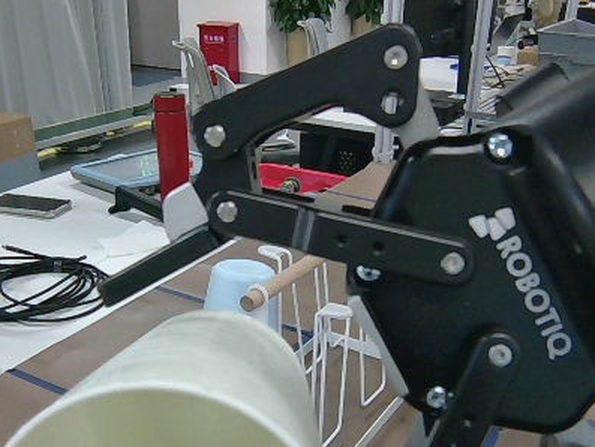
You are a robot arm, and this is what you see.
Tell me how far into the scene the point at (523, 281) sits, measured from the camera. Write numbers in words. Seventeen centimetres.
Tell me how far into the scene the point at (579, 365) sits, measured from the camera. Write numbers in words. Seventeen centimetres.
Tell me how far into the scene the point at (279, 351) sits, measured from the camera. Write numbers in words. Twenty centimetres.
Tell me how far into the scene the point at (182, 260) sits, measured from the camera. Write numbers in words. Eighteen centimetres.
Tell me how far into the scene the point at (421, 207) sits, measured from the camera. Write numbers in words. Seventeen centimetres.
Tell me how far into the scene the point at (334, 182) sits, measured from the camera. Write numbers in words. One hundred forty-eight centimetres.
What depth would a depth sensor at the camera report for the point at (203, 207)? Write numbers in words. Eighteen centimetres.
